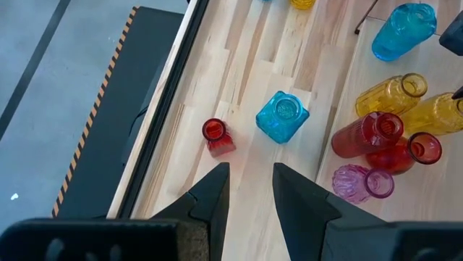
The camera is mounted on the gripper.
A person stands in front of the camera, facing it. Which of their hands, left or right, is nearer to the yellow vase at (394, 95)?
Left
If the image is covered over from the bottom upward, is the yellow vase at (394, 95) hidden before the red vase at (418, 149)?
No
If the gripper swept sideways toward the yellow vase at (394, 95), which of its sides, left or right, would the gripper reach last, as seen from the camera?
Right
